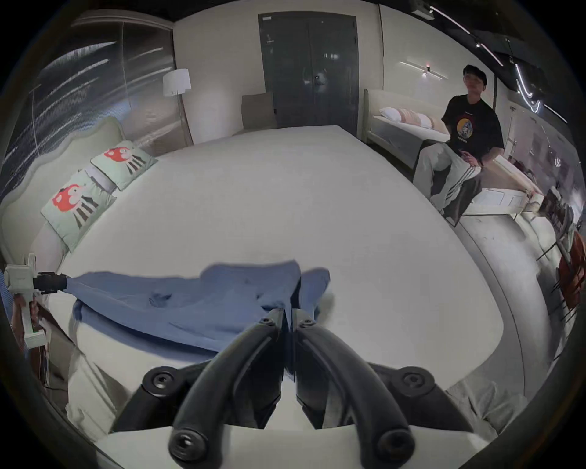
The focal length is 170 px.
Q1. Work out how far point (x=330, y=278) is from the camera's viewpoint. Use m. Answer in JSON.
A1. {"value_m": 0.266}

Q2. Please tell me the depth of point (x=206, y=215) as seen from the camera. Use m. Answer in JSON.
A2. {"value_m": 0.406}

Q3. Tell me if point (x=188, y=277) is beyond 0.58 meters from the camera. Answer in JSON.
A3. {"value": false}

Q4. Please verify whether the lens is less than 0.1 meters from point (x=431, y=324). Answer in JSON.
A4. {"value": false}

